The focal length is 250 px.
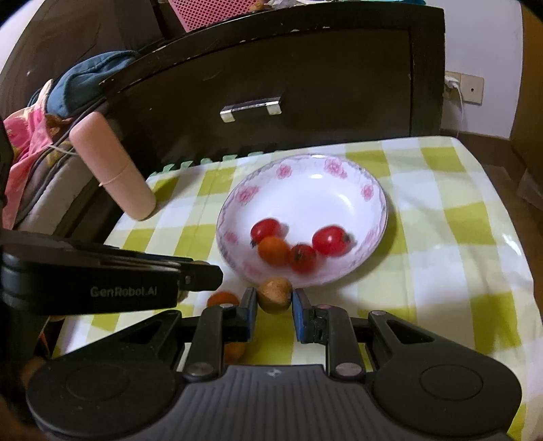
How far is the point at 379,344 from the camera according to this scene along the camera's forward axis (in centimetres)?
7.4

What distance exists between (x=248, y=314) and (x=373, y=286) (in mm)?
158

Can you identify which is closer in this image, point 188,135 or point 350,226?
point 350,226

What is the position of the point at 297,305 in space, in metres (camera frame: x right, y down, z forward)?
(0.011, 0.033, 0.119)

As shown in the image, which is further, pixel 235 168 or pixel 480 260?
pixel 235 168

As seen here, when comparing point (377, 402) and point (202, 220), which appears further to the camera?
point (202, 220)

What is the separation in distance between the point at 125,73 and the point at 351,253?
432 millimetres

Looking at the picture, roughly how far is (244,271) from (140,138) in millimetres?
368

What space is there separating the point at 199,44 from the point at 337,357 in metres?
0.37

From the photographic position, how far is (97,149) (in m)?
0.26

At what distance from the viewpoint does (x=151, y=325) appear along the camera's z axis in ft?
0.26

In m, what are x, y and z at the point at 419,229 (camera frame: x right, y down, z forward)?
(0.156, -0.007, 0.238)

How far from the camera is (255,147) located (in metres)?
0.39

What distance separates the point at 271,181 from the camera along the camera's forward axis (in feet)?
1.05

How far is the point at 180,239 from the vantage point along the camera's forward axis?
327 millimetres

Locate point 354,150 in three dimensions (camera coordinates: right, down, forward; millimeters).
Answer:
(116, -122, 333)

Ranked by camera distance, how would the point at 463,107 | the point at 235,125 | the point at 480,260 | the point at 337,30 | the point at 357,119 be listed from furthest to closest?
the point at 463,107 → the point at 235,125 → the point at 357,119 → the point at 337,30 → the point at 480,260

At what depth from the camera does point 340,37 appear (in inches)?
8.93

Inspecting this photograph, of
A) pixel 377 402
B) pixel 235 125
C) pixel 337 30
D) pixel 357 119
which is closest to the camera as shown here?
pixel 377 402

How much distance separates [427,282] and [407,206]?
95 millimetres

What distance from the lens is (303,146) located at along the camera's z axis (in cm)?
37.5

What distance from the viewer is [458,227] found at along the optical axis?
22.1cm

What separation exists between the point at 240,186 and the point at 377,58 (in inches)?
9.58
